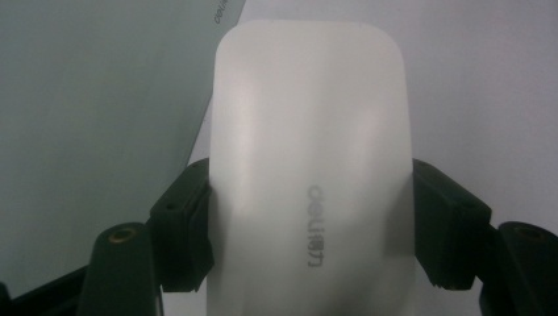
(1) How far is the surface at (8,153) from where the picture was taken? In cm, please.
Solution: 8.7 centimeters
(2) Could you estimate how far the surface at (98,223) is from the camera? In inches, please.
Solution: 4.5 inches
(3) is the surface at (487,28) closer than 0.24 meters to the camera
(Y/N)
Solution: Y
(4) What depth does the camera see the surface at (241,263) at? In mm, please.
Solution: 80 millimeters
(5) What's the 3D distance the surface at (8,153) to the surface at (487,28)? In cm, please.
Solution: 22.6 centimeters
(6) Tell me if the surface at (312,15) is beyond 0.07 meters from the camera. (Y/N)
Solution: Y
